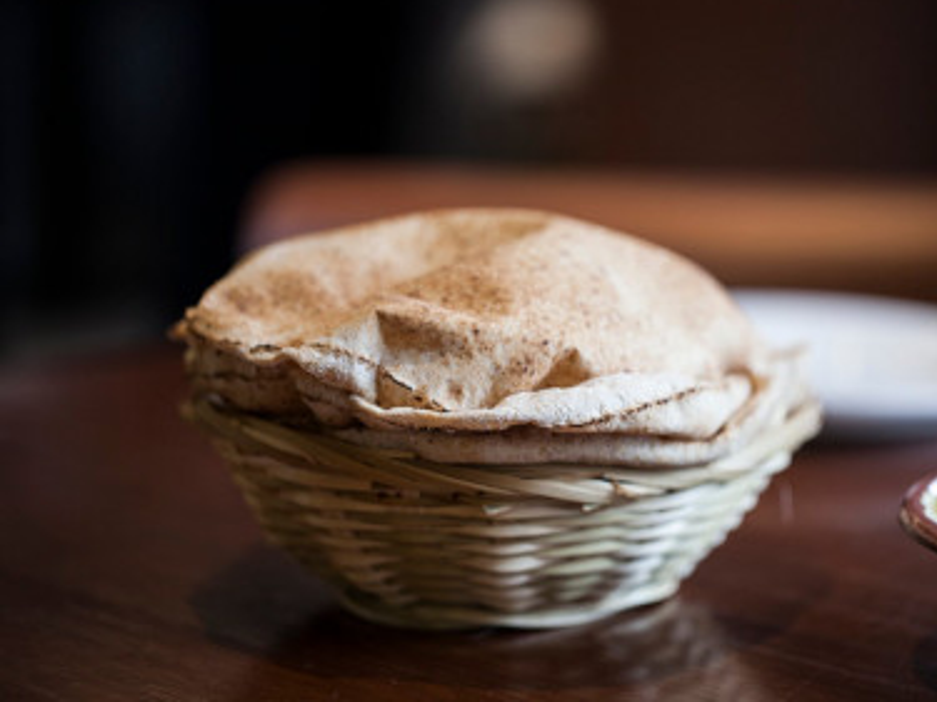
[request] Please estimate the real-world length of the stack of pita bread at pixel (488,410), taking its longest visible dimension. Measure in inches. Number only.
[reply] 8
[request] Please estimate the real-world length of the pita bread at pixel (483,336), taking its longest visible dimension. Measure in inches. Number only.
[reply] 8
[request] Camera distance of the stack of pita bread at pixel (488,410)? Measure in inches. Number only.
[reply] 24
